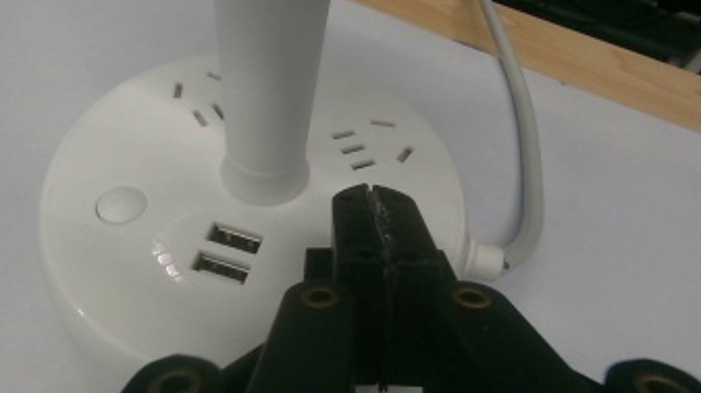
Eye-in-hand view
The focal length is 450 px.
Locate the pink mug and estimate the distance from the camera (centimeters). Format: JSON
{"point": null, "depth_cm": null}

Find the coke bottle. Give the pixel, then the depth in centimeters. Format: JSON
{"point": null, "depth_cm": null}

